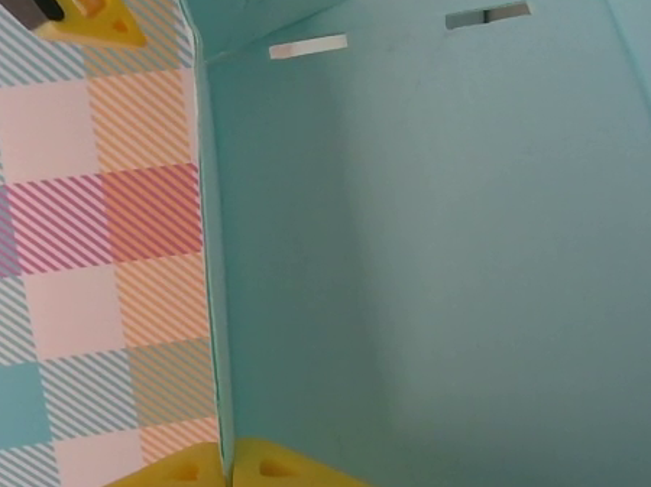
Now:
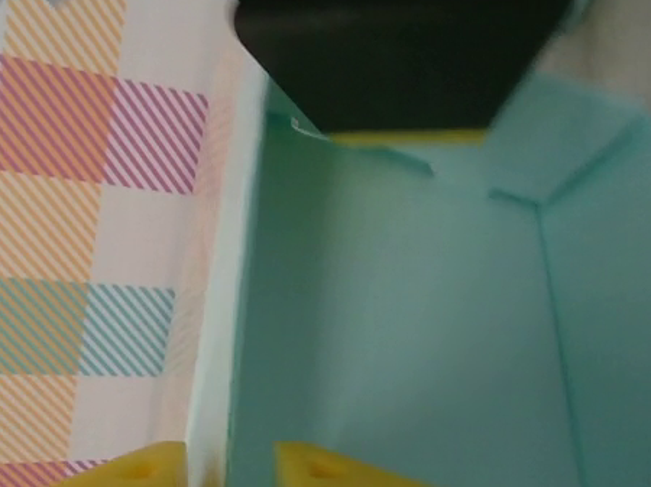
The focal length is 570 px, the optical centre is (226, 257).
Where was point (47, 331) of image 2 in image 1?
[187, 382]
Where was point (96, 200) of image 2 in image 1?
[200, 266]
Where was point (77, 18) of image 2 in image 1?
[148, 126]
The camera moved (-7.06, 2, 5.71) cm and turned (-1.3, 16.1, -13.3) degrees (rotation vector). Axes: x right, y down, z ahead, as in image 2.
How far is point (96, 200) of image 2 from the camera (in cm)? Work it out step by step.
Match in image 1: (200, 266)
Lens distortion: small
Without the rotation = (200, 266) rotated by (1.3, -16.1, 13.3) degrees = (35, 227)
Shift in x = 35 - 96 = -61 px
Pixels from centre = 35 - 226 = -191 px
Depth = (focal length × move right - pixels from centre × move ahead) / shift = (570 × (-7.06) - (-191) × 5.71) / (-61) = (-4024.2 - (-1090.61)) / (-61) = -2933.59 / (-61) = 48.1 cm
